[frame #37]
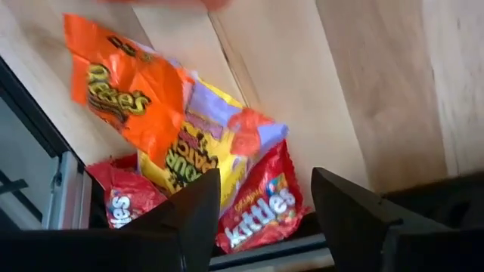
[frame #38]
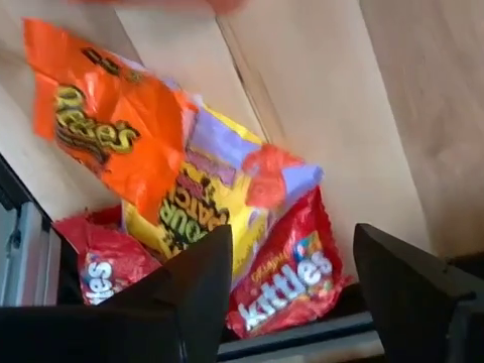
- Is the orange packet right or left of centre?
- Left.
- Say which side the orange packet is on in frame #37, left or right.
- Left.
